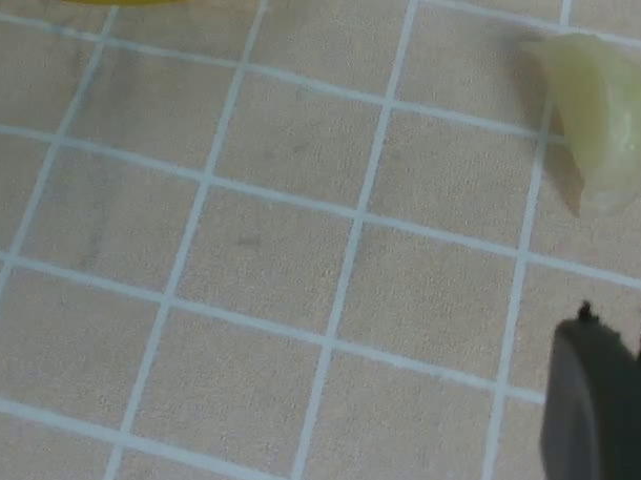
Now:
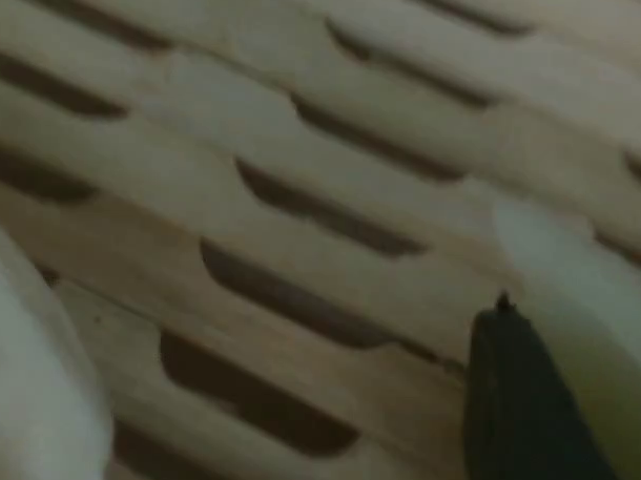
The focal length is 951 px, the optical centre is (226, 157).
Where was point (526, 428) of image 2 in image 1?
on the gripper
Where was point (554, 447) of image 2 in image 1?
on the gripper
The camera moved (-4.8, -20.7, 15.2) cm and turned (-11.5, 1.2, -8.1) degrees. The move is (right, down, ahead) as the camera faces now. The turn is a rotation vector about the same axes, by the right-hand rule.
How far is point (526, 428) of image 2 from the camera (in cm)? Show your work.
Same point in image 1: it moves with the camera, so can't triangulate
Depth by eye ≈ 9.2 cm
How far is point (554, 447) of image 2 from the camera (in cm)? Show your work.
Same point in image 1: it moves with the camera, so can't triangulate
Depth by eye ≈ 8.9 cm
